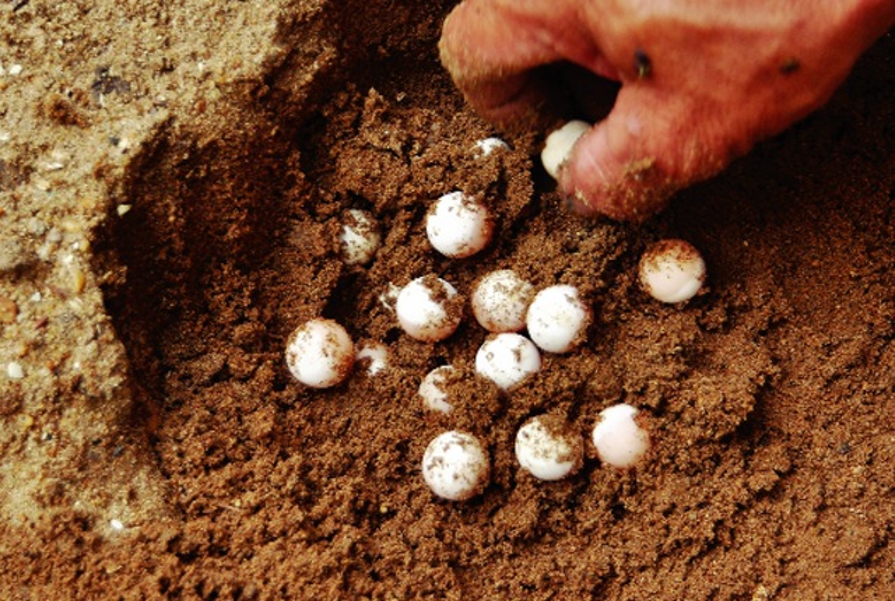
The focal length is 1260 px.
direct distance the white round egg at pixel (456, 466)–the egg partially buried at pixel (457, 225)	75mm
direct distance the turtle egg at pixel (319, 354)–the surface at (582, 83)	120mm
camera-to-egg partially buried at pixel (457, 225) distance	397mm
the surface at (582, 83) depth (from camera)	404mm
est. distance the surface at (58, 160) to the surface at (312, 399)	108mm
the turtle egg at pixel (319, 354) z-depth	393mm
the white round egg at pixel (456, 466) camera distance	377mm
